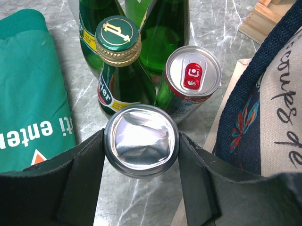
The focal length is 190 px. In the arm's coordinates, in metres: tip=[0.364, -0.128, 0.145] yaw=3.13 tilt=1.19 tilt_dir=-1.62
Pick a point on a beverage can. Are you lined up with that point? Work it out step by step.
Beverage can: pixel (142, 141)
Spot straight below the gripper: (143, 136)
Gap right in the picture ≈ -0.001 m
Gap up in the picture ≈ -0.008 m
Picture right, in the arm's axes = (cos(yaw), sin(yaw)) = (cos(3.13), sin(3.13)) = (-1.000, 0.012)
Picture up, in the arm's axes = (-sin(yaw), cos(yaw)) = (-0.012, -1.000)
Move = gap right · picture right + gap up · picture up = -0.001 · (-1.000, 0.012) + (-0.008) · (-0.012, -1.000) = (0.001, 0.008) m
Target = tip + move = (0.364, -0.128) + (0.001, 0.008) = (0.365, -0.120) m
Distance to move = √(0.001² + 0.008²) = 0.008 m
Lined up (within 0.02 m)? 0.008 < 0.02, so yes
